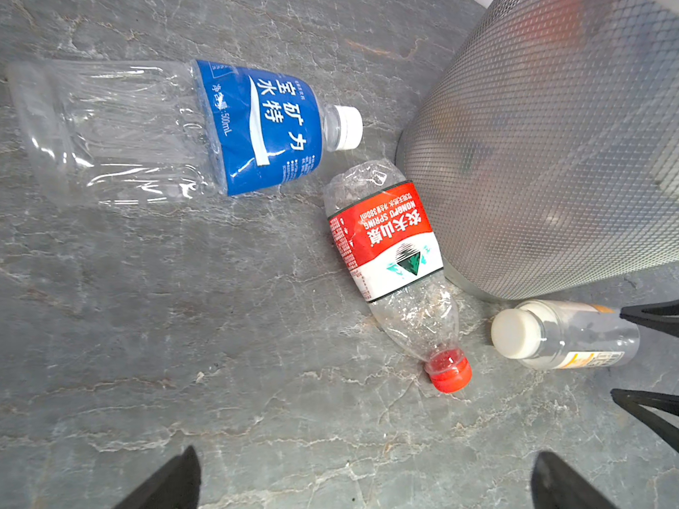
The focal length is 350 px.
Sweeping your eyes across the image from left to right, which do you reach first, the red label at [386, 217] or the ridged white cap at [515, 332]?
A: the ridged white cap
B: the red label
B: the red label

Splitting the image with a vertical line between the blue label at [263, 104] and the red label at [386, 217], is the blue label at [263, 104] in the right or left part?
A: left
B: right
A: left

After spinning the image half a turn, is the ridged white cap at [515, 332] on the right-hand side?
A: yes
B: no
B: no

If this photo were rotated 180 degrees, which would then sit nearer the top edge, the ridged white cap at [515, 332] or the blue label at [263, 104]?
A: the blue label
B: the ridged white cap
B: the ridged white cap

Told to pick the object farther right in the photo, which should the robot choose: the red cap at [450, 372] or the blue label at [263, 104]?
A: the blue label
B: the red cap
B: the red cap

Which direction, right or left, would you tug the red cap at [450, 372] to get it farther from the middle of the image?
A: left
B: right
B: right

